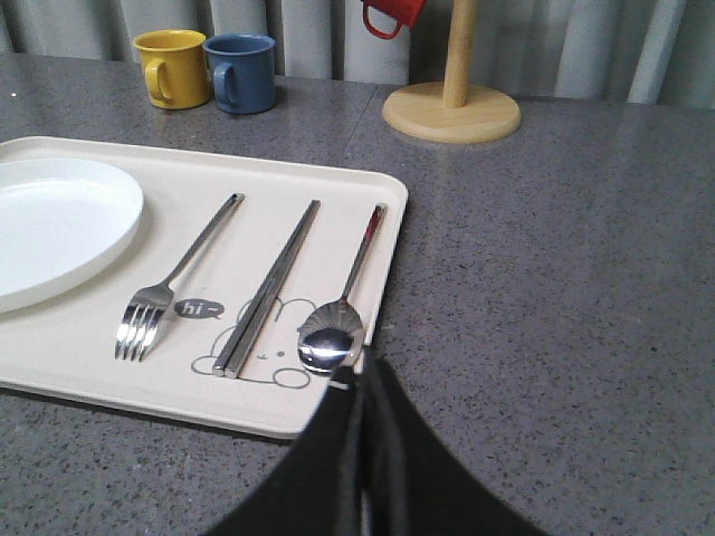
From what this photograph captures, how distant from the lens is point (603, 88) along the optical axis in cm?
65.3

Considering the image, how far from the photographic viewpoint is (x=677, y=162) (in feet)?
1.701

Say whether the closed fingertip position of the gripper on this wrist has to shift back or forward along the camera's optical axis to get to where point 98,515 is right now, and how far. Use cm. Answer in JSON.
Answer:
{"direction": "forward", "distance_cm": 12.6}

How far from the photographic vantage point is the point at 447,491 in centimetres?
6.9

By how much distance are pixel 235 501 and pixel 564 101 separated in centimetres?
57.3

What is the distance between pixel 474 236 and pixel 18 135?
0.452 metres

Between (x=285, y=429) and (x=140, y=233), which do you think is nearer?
(x=285, y=429)

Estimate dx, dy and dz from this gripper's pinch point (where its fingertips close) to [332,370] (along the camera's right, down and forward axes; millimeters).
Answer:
(-15, 32, 188)

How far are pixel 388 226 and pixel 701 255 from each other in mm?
226

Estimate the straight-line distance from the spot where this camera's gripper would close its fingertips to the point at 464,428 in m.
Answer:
0.180

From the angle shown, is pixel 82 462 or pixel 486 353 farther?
pixel 486 353

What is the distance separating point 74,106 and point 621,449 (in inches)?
24.04

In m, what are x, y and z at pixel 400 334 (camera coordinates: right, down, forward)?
(0.028, 0.048, 0.332)

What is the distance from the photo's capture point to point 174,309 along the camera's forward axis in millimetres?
347

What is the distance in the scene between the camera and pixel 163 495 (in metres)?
0.250

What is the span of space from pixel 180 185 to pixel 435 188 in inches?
8.61

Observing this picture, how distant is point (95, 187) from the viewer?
17.56 inches

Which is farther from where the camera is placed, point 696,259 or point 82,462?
point 696,259

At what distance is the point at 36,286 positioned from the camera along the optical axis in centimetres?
33.3

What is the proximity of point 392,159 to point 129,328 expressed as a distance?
29.4 cm

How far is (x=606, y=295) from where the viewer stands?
1.191 ft

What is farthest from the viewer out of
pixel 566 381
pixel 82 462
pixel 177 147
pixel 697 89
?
pixel 697 89

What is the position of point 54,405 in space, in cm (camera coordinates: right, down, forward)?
(-15.6, 7.9, 28.9)

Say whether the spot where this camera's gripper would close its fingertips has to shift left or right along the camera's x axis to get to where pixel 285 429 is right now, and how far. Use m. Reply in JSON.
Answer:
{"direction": "left", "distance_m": 0.036}

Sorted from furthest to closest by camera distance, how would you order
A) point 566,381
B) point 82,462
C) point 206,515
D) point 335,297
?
point 335,297, point 566,381, point 82,462, point 206,515

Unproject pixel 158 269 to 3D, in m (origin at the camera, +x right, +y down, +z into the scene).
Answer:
(-0.134, 0.010, 0.379)

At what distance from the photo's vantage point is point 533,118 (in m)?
0.602
